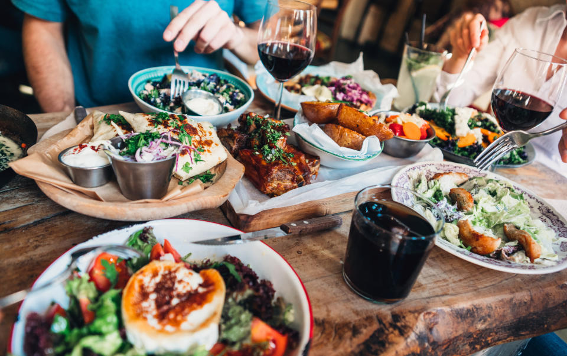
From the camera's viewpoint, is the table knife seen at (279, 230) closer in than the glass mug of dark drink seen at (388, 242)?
no

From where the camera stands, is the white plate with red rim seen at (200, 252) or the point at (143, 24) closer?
The white plate with red rim seen at (200, 252), by the look of it.

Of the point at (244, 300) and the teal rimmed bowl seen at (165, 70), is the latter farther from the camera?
yes

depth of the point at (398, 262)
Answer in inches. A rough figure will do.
It's about 15 inches away.

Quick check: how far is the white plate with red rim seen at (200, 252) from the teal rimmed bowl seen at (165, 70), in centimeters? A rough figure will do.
44 centimeters

